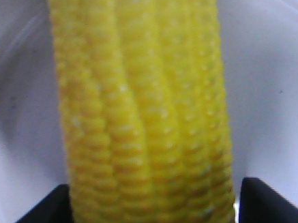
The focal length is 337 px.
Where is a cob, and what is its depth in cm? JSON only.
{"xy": [145, 146], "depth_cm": 8.4}
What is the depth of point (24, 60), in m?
0.127
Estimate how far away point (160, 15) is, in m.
0.084
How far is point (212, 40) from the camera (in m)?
0.092
